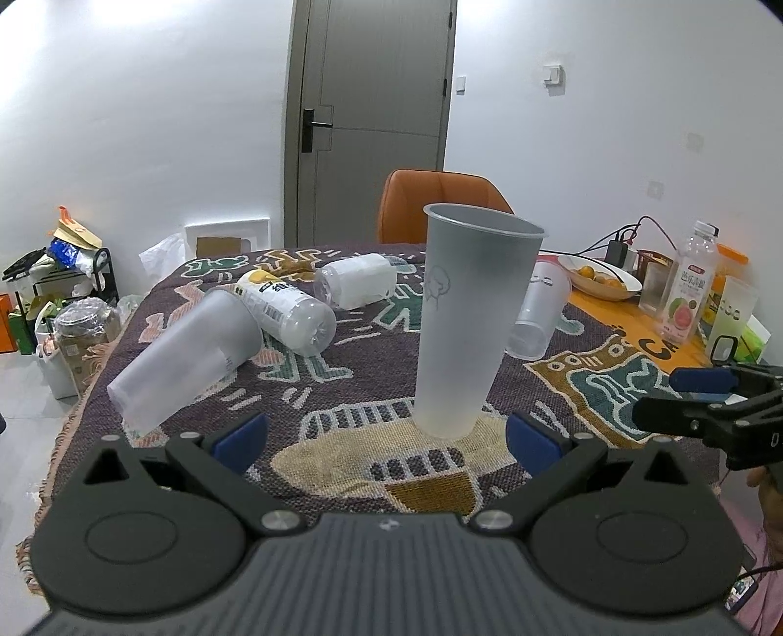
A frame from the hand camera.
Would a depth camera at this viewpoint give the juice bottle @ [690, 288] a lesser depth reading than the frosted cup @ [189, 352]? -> no
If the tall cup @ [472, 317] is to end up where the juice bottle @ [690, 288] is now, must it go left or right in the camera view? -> right
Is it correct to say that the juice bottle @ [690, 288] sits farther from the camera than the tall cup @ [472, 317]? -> yes
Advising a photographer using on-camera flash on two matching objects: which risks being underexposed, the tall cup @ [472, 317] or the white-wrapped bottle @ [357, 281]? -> the white-wrapped bottle
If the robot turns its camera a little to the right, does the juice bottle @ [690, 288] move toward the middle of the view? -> yes
